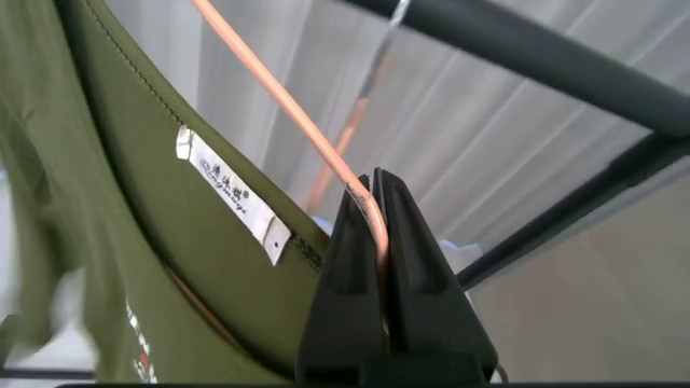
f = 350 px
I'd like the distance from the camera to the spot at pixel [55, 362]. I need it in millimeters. 861 millimeters
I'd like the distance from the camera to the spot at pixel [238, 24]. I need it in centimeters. 73 centimeters
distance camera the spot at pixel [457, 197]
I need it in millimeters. 1289 millimeters
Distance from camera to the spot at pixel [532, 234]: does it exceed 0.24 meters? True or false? True
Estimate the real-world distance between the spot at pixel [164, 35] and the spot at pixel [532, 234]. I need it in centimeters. 81 centimeters
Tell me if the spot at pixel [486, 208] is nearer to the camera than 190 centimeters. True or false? True
